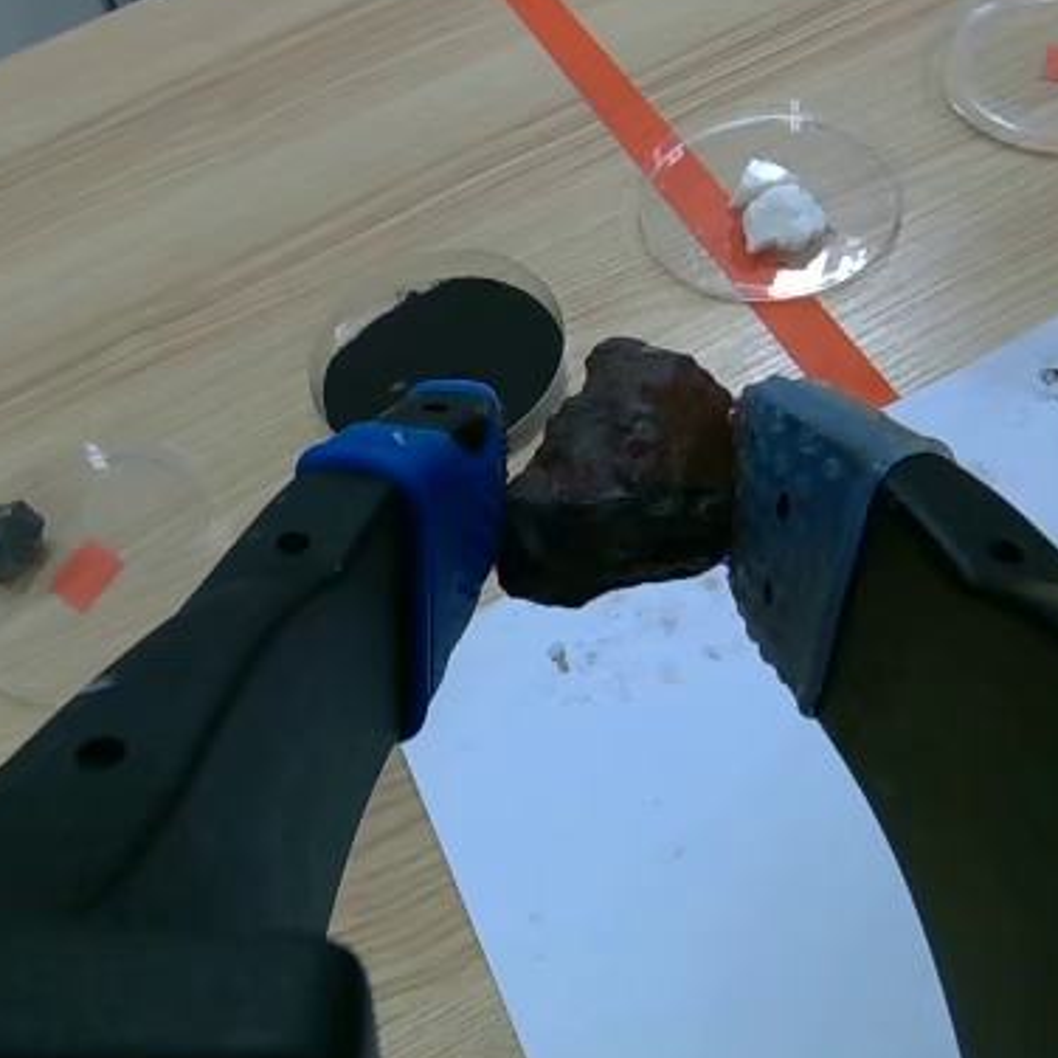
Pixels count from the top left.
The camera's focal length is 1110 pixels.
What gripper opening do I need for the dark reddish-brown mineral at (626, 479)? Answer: ~26 millimetres.
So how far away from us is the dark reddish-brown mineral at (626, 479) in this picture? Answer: ~136 millimetres.
